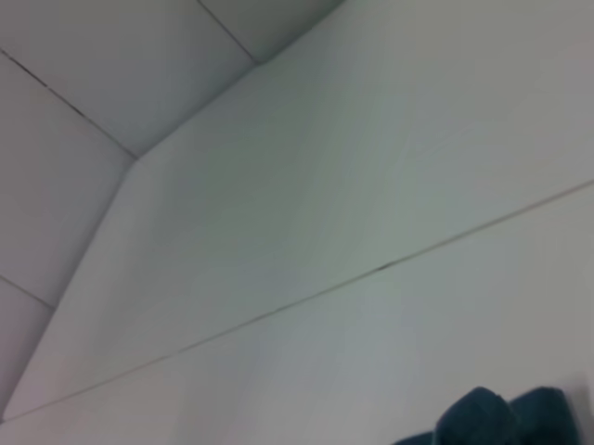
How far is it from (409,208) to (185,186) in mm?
516

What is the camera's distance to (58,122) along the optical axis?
1.10 meters

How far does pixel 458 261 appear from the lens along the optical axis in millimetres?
382

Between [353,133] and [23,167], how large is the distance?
695 millimetres

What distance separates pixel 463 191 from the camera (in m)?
0.42

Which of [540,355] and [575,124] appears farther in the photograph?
[575,124]

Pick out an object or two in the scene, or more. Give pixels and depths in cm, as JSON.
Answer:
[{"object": "shirt", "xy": [492, 418], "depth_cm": 28.1}]

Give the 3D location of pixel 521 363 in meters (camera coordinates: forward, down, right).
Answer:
(0.305, 0.075, 0.118)

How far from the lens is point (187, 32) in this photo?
0.97 m

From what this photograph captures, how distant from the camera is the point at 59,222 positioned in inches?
41.23

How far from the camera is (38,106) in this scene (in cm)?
107.5

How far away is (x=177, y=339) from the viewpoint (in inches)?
23.44

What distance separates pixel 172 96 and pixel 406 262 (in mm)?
778

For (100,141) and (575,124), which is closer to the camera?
(575,124)

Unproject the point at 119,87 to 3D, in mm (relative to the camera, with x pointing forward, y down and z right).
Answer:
(1073, -261, -346)

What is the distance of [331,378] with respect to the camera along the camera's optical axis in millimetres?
399

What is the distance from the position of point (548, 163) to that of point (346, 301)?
6.88 inches

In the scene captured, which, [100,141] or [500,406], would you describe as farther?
[100,141]
